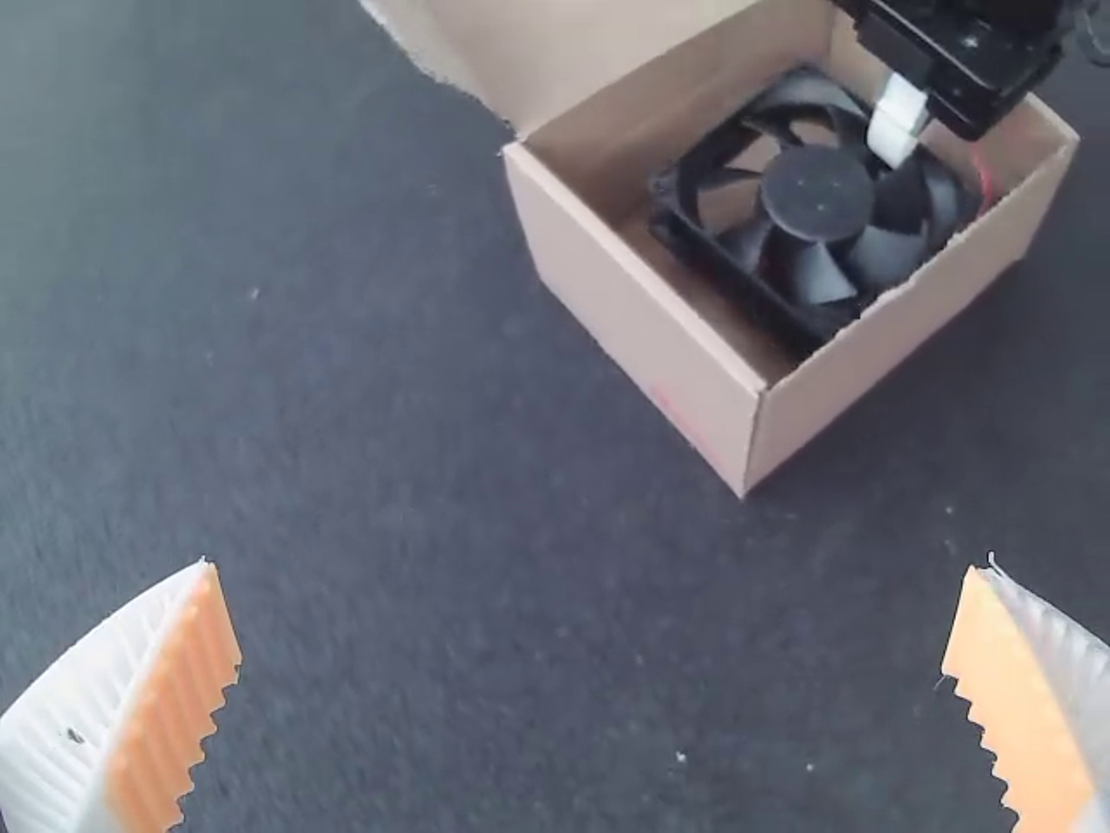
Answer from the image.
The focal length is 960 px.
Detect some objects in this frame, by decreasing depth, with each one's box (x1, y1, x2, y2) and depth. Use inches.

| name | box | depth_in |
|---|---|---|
| cardboard box | [366, 0, 1077, 496] | 13.0 |
| black cooling fan | [650, 66, 980, 356] | 12.7 |

